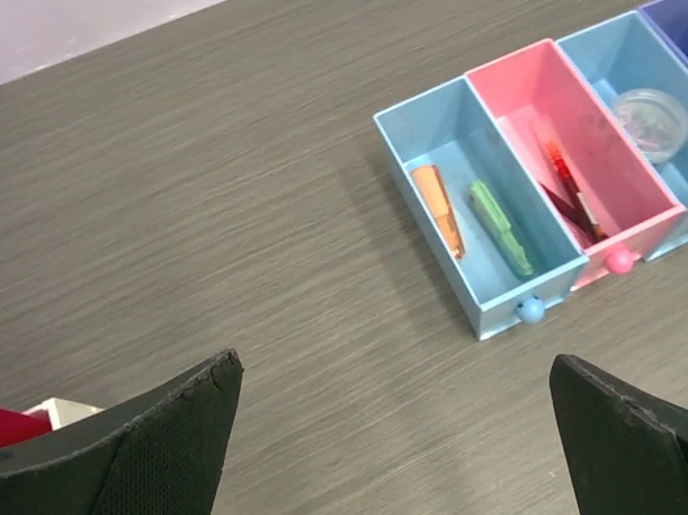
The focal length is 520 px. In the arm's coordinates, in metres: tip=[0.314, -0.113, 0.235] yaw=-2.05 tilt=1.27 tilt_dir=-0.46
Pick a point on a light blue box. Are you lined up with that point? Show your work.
Light blue box: at (497, 316)
Going straight down, the gripper lands at: (421, 449)
Offset right in the image ≈ 0.052 m
Offset up in the image ≈ 0.079 m
Image right, in the arm's axes = (cos(yaw), sin(yaw)) = (cos(-2.05), sin(-2.05)) = (-0.461, -0.887)
Image up, in the arm's axes = (-sin(yaw), cos(yaw)) = (0.887, -0.461)
Move = offset right * image right + offset up * image up = 0.052 * (-0.461, -0.887) + 0.079 * (0.887, -0.461) = (0.046, -0.083) m
Target = tip + move = (0.314, -0.113) + (0.046, -0.083) = (0.360, -0.196) m
Length of the move = sqrt(0.046^2 + (-0.083)^2) = 0.095 m
Lined up (within 0.02 m)? 0.095 >= 0.02, so no
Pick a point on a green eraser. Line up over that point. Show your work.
Green eraser: at (501, 228)
Going straight down, the gripper lands at: (421, 449)
Offset right in the image ≈ 0.062 m
Offset up in the image ≈ 0.154 m
Image right, in the arm's axes = (cos(yaw), sin(yaw)) = (cos(-2.05), sin(-2.05)) = (-0.461, -0.887)
Image up, in the arm's axes = (-sin(yaw), cos(yaw)) = (0.887, -0.461)
Move = offset right * image right + offset up * image up = 0.062 * (-0.461, -0.887) + 0.154 * (0.887, -0.461) = (0.108, -0.126) m
Target = tip + move = (0.314, -0.113) + (0.108, -0.126) = (0.422, -0.239) m
Length of the move = sqrt(0.108^2 + (-0.126)^2) = 0.166 m
Lined up to begin with (within 0.02 m)? 0.166 >= 0.02, so no
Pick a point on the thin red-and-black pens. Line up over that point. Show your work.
Thin red-and-black pens: at (574, 197)
Going straight down, the gripper lands at: (421, 449)
Offset right in the image ≈ 0.123 m
Offset up in the image ≈ 0.187 m
Image right, in the arm's axes = (cos(yaw), sin(yaw)) = (cos(-2.05), sin(-2.05)) = (-0.461, -0.887)
Image up, in the arm's axes = (-sin(yaw), cos(yaw)) = (0.887, -0.461)
Move = offset right * image right + offset up * image up = 0.123 * (-0.461, -0.887) + 0.187 * (0.887, -0.461) = (0.109, -0.195) m
Target = tip + move = (0.314, -0.113) + (0.109, -0.195) = (0.423, -0.308) m
Length of the move = sqrt(0.109^2 + (-0.195)^2) = 0.223 m
Lined up to begin with (within 0.02 m)? 0.223 >= 0.02, so no
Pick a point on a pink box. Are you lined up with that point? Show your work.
Pink box: at (644, 237)
Going straight down, the gripper lands at: (421, 449)
Offset right in the image ≈ 0.154 m
Offset up in the image ≈ 0.129 m
Image right, in the arm's axes = (cos(yaw), sin(yaw)) = (cos(-2.05), sin(-2.05)) = (-0.461, -0.887)
Image up, in the arm's axes = (-sin(yaw), cos(yaw)) = (0.887, -0.461)
Move = offset right * image right + offset up * image up = 0.154 * (-0.461, -0.887) + 0.129 * (0.887, -0.461) = (0.043, -0.196) m
Target = tip + move = (0.314, -0.113) + (0.043, -0.196) = (0.357, -0.309) m
Length of the move = sqrt(0.043^2 + (-0.196)^2) = 0.201 m
Lined up (within 0.02 m)? 0.201 >= 0.02, so no
